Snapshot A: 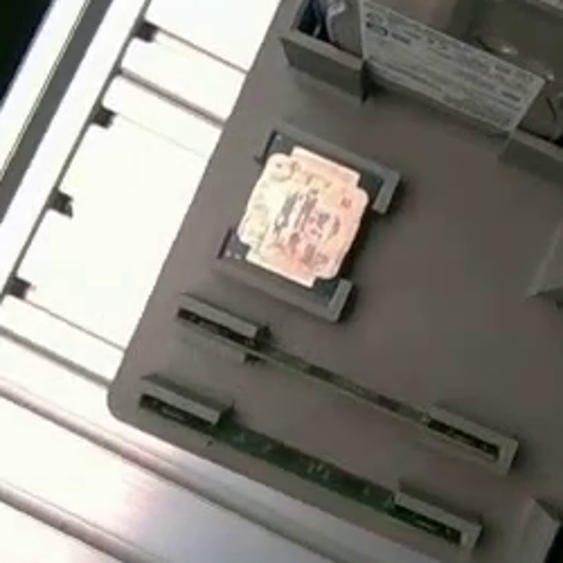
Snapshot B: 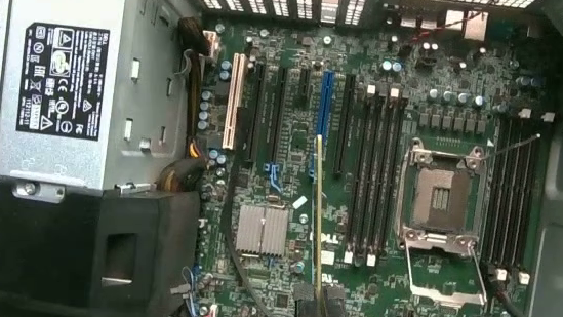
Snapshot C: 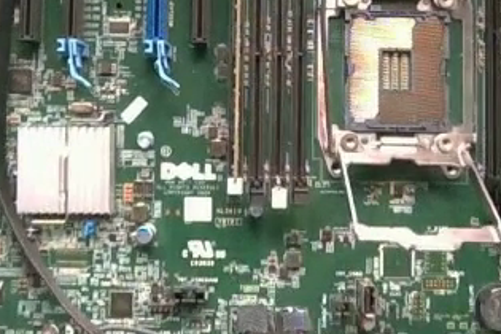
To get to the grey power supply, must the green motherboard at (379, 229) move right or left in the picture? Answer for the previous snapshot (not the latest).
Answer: left
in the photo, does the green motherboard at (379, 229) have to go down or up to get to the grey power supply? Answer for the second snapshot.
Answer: up
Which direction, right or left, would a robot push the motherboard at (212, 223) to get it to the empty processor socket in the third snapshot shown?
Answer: right
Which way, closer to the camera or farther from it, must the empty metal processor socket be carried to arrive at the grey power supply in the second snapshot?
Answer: closer
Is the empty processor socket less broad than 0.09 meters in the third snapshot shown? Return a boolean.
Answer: True
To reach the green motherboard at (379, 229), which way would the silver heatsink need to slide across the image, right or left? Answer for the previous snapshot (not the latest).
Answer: right
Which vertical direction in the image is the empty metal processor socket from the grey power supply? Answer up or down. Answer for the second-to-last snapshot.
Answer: down
